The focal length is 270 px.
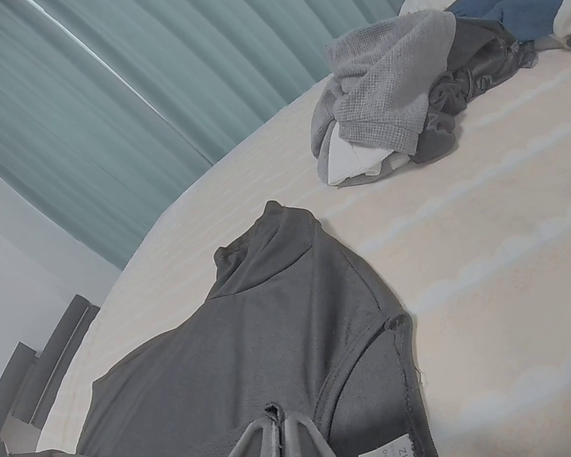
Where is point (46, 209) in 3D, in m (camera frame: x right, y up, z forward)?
(-2.227, 0.277, 1.990)

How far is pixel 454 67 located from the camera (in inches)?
10.58

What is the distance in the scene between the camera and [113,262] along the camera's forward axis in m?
2.40

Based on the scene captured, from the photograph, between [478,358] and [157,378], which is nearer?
[478,358]

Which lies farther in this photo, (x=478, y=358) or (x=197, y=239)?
(x=197, y=239)

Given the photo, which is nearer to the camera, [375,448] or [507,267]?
[375,448]

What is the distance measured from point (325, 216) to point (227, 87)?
4.212 feet

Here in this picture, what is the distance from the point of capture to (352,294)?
0.19 meters

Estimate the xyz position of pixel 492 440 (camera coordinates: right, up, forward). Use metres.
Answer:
(0.097, -0.090, 0.078)

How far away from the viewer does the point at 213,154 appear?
1578 mm

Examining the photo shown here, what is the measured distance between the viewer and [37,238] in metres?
1.90

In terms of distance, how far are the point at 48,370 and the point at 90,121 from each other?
190.7 cm

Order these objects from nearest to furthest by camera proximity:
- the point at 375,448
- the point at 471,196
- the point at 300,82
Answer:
the point at 375,448
the point at 471,196
the point at 300,82

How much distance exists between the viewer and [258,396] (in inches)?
6.87

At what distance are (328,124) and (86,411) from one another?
718 mm

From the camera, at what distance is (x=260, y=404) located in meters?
0.17

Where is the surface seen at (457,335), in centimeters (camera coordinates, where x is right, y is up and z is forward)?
(9.9, -5.7, 12.8)

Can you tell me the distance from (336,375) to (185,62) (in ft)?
5.05

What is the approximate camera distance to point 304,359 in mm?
175

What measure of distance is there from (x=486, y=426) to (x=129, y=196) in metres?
2.18

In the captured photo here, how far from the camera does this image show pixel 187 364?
0.26 m

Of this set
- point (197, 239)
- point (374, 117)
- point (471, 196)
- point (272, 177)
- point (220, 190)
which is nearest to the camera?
point (471, 196)

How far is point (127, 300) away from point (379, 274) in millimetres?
795
